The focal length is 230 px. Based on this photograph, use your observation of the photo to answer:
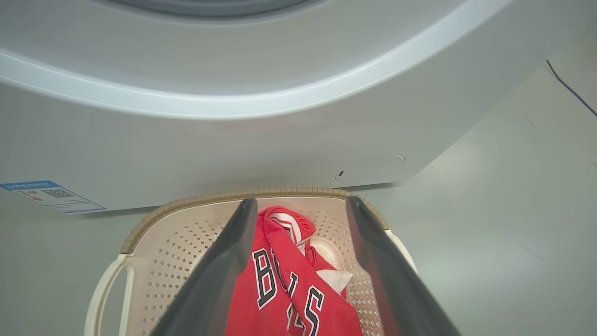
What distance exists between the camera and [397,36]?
13.4 cm

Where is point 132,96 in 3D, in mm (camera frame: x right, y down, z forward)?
(-111, -55, 147)

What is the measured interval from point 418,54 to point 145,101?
0.588 feet

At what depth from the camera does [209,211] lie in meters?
0.247

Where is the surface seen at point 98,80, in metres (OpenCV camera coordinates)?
(-0.125, -0.061, 0.135)

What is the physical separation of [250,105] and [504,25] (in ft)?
0.525

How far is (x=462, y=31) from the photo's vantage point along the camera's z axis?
12.6 cm

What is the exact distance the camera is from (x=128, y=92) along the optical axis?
0.144 metres

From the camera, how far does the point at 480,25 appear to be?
0.122 metres

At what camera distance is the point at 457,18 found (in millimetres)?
124

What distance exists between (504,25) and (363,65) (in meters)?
0.079

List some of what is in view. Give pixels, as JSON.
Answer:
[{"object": "clothes", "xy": [284, 290]}, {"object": "blue label", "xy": [51, 195]}]

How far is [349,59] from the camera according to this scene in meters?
0.145

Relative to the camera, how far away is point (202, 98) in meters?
0.157
